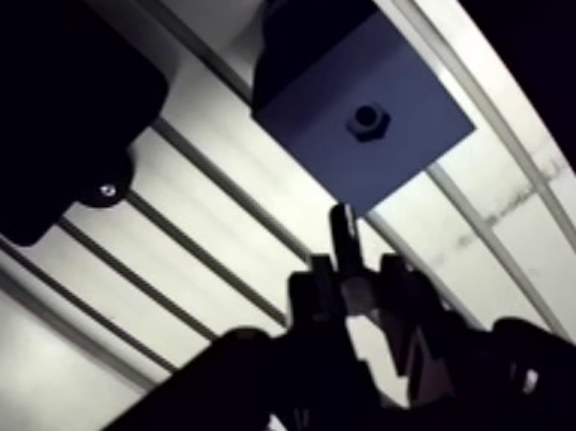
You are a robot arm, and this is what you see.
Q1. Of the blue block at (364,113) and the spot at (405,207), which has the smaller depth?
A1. the blue block at (364,113)

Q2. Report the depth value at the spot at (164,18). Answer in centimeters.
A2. approximately 29.8 cm

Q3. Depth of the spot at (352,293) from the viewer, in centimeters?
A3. approximately 17.3 cm

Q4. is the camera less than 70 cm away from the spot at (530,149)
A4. yep

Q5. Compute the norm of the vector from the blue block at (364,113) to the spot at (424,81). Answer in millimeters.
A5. approximately 32 mm

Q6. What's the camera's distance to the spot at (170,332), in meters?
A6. approximately 0.416 m

